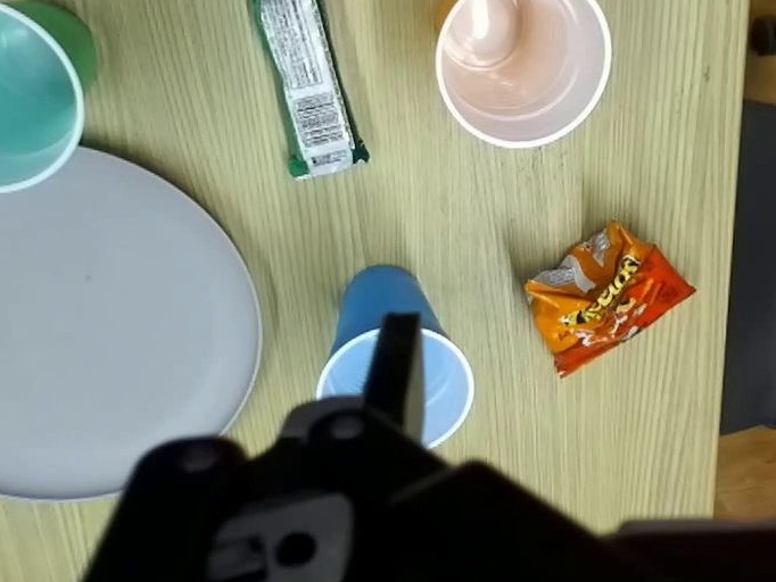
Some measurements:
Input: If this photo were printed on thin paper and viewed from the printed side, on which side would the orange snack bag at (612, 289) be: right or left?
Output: Right
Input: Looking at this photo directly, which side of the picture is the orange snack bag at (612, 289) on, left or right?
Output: Right
